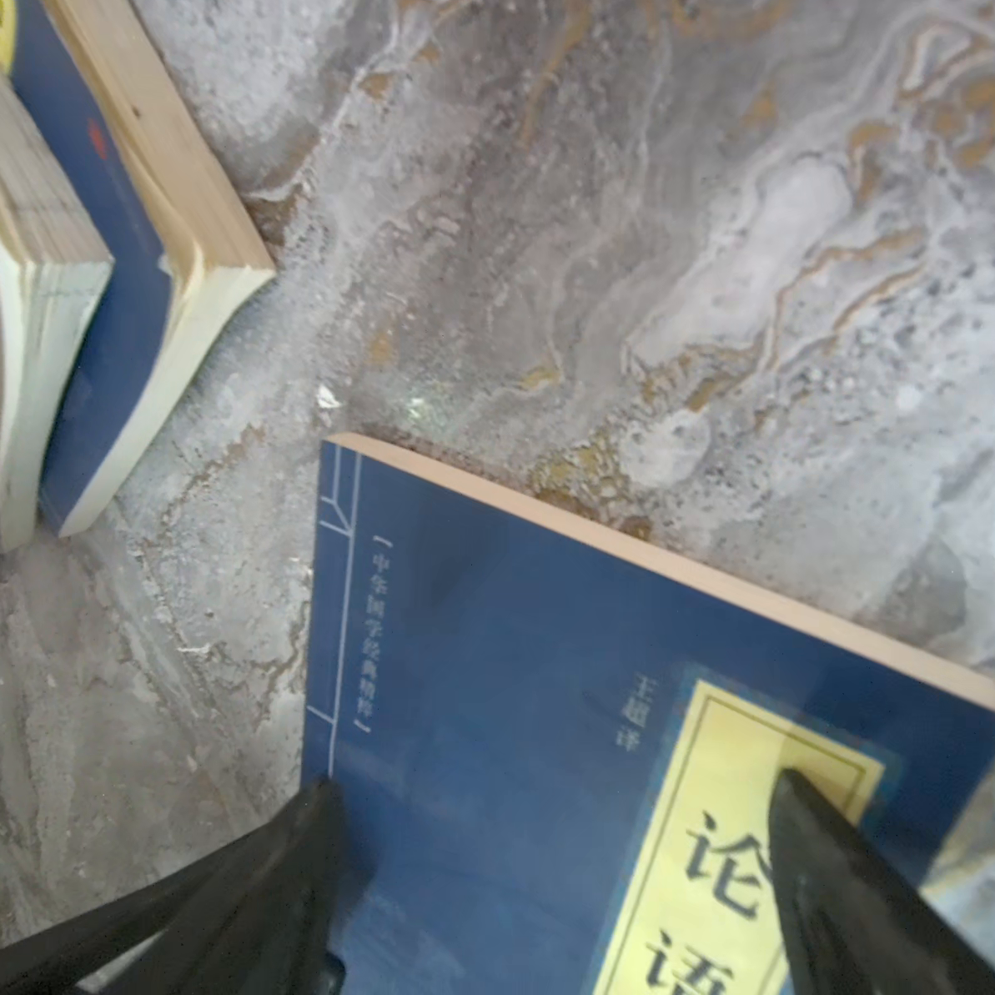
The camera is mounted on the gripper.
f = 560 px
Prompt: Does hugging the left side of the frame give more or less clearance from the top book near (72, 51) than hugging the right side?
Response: less

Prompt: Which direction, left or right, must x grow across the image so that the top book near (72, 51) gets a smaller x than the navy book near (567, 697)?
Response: right

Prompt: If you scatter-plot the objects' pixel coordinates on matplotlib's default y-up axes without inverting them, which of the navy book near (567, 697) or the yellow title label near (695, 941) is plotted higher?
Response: the yellow title label

